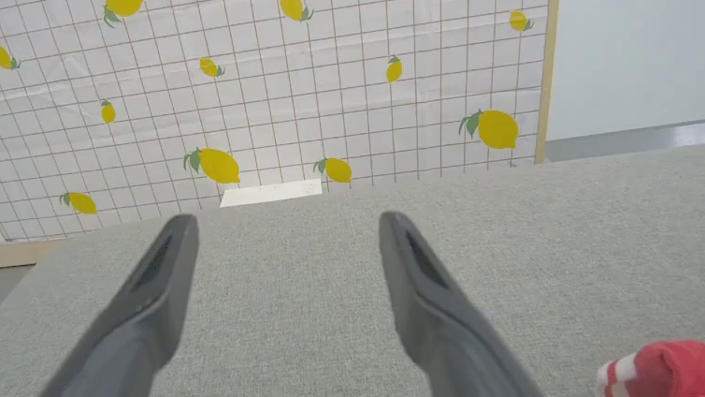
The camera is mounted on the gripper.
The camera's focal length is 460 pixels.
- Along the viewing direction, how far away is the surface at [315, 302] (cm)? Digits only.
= 32.0
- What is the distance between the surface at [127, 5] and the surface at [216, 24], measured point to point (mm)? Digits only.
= 172
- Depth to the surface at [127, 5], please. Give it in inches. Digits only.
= 31.4
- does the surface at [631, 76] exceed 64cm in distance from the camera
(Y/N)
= Y
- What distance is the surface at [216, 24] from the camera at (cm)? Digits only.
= 83.8
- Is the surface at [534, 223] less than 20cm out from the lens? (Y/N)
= N
